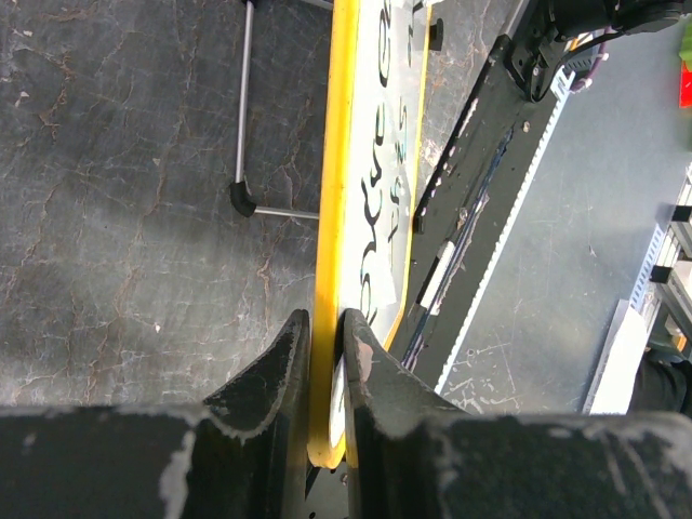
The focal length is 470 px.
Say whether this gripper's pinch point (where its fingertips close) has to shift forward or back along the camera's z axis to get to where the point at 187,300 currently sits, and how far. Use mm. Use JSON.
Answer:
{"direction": "forward", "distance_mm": 160}

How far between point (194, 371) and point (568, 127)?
49.5cm

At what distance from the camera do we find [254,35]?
312mm

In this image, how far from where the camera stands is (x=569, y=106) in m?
0.553

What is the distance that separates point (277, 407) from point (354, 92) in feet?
0.268

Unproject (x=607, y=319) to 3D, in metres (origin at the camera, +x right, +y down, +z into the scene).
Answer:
(0.378, 0.087, 0.686)

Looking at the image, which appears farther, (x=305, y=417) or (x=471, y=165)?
(x=471, y=165)

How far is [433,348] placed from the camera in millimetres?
460

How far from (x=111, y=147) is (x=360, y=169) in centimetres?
19.7

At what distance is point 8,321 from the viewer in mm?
249

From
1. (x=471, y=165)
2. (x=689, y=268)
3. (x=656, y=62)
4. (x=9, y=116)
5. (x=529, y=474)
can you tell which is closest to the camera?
(x=529, y=474)

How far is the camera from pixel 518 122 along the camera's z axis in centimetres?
49.5

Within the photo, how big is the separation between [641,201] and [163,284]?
0.694 m

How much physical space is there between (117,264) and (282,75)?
170mm

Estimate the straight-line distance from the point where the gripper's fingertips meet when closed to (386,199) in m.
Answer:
0.071

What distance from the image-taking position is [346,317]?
0.437ft

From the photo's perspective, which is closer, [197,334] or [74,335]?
[74,335]

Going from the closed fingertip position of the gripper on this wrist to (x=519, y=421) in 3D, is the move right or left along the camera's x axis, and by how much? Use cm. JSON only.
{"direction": "right", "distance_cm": 1.9}

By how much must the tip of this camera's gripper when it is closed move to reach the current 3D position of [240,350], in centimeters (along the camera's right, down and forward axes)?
(-7.0, 4.7, 18.8)

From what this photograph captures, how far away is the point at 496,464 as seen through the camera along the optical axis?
3.2cm

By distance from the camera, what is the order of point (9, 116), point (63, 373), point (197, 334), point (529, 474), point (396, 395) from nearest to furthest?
point (529, 474)
point (396, 395)
point (9, 116)
point (63, 373)
point (197, 334)

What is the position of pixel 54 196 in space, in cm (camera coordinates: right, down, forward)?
(-16.3, -3.5, 25.5)

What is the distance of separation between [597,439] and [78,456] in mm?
37

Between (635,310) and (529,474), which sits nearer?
(529,474)

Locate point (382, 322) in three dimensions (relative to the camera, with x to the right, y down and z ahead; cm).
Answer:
(1.7, 2.9, 21.8)

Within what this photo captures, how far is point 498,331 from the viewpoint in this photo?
1.726 feet

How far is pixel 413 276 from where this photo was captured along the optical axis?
1.434 ft
